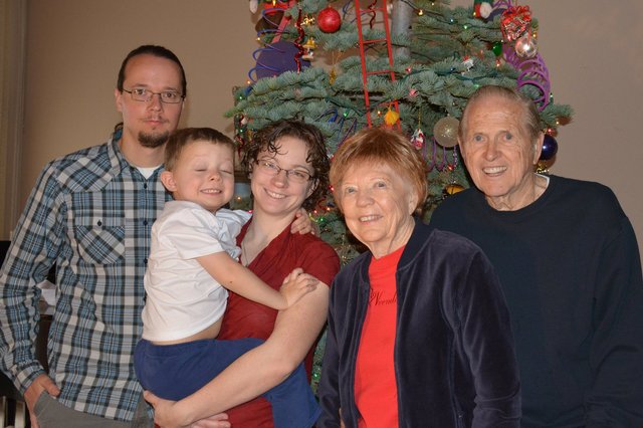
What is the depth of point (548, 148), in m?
2.408
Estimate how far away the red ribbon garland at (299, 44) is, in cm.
253.7
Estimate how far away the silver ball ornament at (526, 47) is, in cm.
242.4
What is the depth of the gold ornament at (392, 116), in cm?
227.1
